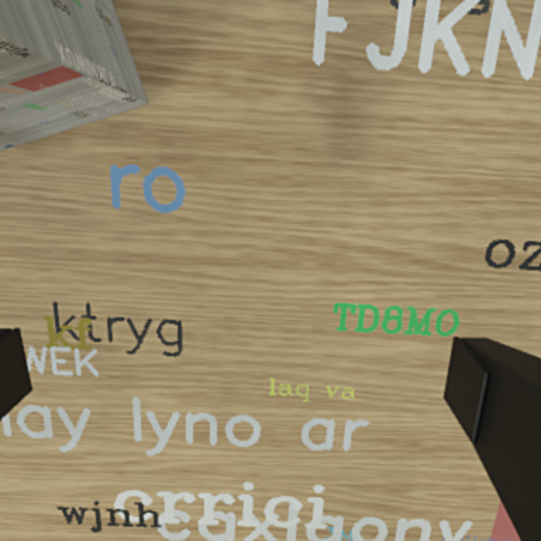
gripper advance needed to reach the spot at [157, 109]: 7.8 centimeters
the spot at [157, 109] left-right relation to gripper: left
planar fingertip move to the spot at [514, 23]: right 9.7 centimeters, then up 9.6 centimeters
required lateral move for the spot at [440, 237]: right
